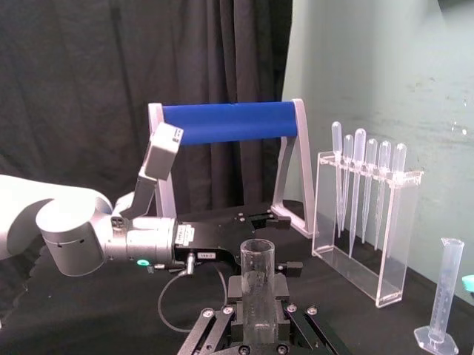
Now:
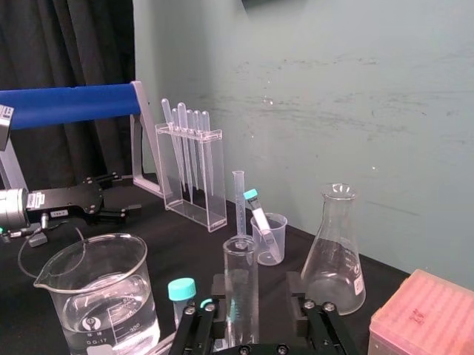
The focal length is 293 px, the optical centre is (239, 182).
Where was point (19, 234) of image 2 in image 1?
[163, 266]
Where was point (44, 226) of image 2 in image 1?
[189, 271]
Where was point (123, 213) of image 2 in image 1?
[280, 271]
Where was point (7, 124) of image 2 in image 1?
[175, 150]
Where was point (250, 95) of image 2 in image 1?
[429, 119]
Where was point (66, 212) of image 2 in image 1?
[213, 256]
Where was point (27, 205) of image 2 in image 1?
[176, 240]
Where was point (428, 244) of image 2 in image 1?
out of view
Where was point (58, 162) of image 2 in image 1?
[199, 173]
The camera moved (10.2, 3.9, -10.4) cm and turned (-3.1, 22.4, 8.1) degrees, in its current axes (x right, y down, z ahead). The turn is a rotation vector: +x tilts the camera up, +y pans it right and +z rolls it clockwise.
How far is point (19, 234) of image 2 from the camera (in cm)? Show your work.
Same point in image 1: (163, 266)
Lens distortion: small
With the camera's turn undone = (163, 266) rotated by (3.1, -22.4, -8.1) degrees = (37, 284)
Shift in y = 284 - 234 = 50 px
Pixels from centre = 284 - 182 = 102 px
Depth = (focal length · move down - pixels from centre · move ahead) / shift = (293 · 3.9 - 102 · (-10.4)) / 50 = (1142.7 - (-1060.8)) / 50 = 2203.5 / 50 = 44.1 cm
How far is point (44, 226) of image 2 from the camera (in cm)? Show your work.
Same point in image 1: (189, 271)
Lens distortion: small
With the camera's turn undone = (189, 271) rotated by (3.1, -22.4, -8.1) degrees = (73, 282)
Shift in y = 282 - 226 = 56 px
Pixels from centre = 282 - 182 = 100 px
Depth = (focal length · move down - pixels from centre · move ahead) / shift = (293 · 3.9 - 100 · (-10.4)) / 56 = (1142.7 - (-1040)) / 56 = 2182.7 / 56 = 39.0 cm
